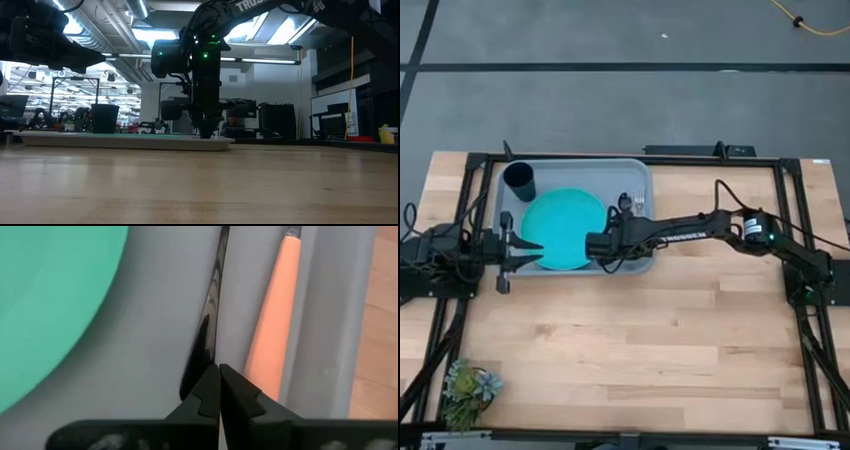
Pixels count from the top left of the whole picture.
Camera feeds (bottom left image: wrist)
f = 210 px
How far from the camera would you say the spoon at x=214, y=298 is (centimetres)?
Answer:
11.2
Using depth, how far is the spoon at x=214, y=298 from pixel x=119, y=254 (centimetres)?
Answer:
5.3
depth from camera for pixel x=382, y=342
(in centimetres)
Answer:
12.6
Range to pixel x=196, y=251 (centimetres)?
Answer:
11.6
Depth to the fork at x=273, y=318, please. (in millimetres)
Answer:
107
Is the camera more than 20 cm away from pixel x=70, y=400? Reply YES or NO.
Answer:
NO
